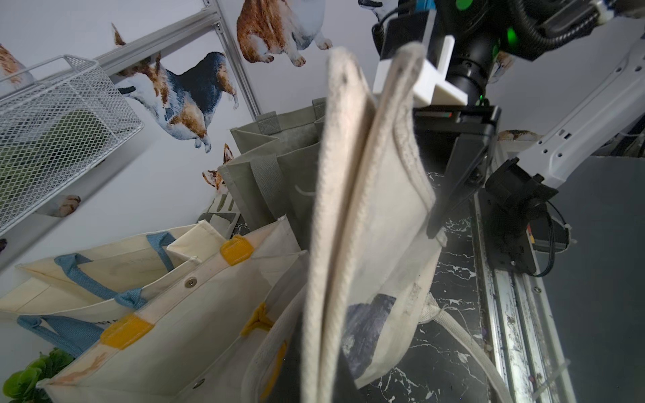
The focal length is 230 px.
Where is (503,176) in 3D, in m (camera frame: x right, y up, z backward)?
(0.342, 0.035, -0.411)

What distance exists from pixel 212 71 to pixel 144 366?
2.345 feet

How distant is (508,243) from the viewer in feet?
1.486

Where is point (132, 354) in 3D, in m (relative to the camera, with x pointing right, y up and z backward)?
(-0.230, -0.186, -0.283)

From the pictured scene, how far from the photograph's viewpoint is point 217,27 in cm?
69.8

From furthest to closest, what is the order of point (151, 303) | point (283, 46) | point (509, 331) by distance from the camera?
point (283, 46) > point (509, 331) > point (151, 303)

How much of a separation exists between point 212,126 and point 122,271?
0.474 metres

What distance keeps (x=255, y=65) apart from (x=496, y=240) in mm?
824

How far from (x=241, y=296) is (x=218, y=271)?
0.209ft

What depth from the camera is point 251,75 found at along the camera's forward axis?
79.8 centimetres

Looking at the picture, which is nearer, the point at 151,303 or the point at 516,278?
the point at 151,303

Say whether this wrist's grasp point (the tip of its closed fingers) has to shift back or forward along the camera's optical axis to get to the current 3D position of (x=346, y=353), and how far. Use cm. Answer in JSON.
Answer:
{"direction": "back", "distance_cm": 2.5}

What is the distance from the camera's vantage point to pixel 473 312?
1.318 ft

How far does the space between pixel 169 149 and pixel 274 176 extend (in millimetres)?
444

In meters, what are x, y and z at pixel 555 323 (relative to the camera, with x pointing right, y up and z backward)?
(0.393, -0.194, -0.370)

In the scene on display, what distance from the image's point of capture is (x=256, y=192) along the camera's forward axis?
0.350 metres

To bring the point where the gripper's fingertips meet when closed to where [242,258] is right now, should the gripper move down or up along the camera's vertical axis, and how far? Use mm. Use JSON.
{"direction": "down", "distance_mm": 31}

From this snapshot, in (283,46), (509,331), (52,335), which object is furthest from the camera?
(283,46)

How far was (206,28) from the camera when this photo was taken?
673 mm

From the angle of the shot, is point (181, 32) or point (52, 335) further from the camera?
point (181, 32)

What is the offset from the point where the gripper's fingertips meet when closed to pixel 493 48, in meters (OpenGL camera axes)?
(0.161, 0.176, -0.109)

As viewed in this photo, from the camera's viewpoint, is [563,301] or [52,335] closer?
[52,335]

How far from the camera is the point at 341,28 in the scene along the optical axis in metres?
0.617

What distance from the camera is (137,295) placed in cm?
28.6

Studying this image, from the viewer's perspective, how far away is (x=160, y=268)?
1.209ft

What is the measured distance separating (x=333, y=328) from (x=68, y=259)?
0.501 meters

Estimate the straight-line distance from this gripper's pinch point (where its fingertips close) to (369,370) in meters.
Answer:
0.047
